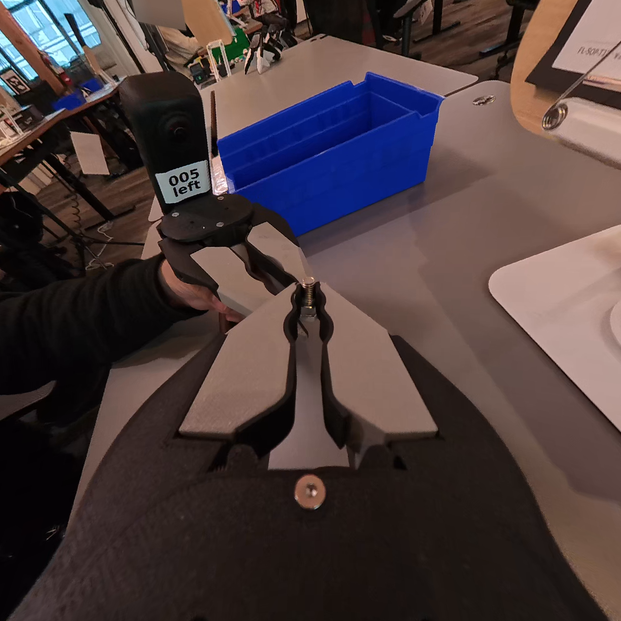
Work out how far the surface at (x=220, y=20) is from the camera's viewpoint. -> Somewhere near 1213 millimeters.
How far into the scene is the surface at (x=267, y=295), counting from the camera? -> Maybe 162 millimeters.
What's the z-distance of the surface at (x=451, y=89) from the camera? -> 545 millimeters, roughly.
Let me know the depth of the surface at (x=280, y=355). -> That's 86 millimeters.
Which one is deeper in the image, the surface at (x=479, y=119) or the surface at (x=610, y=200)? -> That would be the surface at (x=479, y=119).
